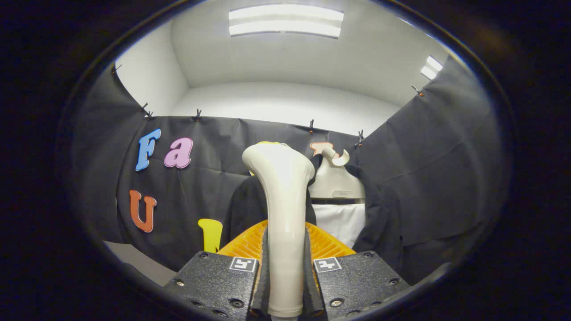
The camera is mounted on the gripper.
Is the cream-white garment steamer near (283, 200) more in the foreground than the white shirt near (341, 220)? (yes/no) Yes.
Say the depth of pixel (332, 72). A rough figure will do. 54 inches.
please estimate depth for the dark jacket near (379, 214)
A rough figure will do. 9 inches.
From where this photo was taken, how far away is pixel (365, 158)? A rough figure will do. 36 inches.
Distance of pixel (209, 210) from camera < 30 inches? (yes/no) Yes.
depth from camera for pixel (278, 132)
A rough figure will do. 37 inches.
